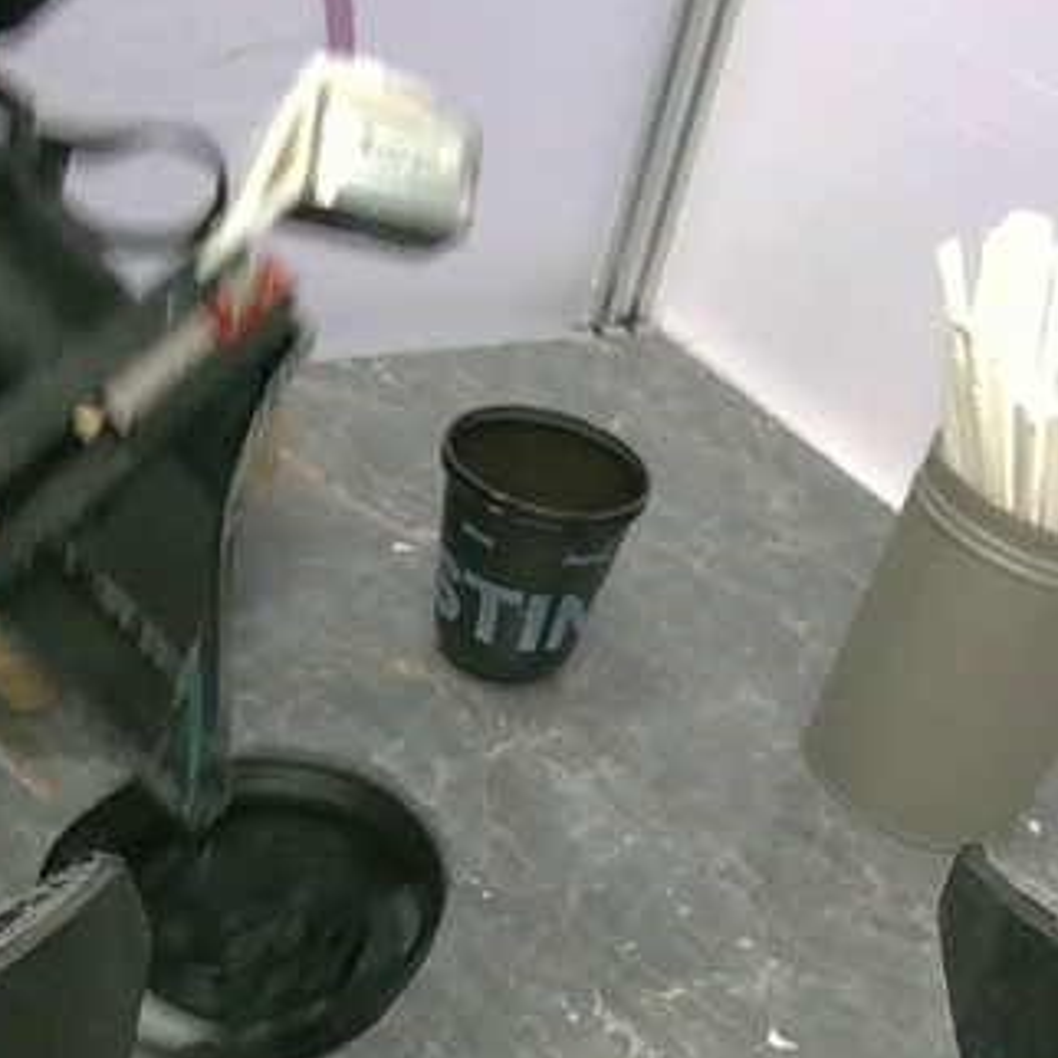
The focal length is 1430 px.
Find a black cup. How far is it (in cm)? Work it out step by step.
Location: (547, 478)
Edge pixels: (535, 677), (550, 411)
Size in the image = sqrt((550 - 535)^2 + (677 - 411)^2) = 266 px
Real size: about 11.7 cm
Depth = focal length * real size / size in the image = 1430 * 11.7 / 266 = 62.9 cm
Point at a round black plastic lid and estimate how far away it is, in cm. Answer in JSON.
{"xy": [297, 898], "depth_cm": 33.8}
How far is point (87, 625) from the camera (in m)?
0.326
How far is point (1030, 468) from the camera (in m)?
0.510
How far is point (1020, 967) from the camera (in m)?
0.126
